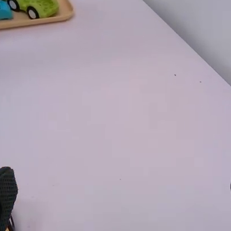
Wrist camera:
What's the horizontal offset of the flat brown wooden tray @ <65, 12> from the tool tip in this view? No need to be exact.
Left by 12 cm
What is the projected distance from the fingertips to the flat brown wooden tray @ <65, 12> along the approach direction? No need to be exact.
43 cm
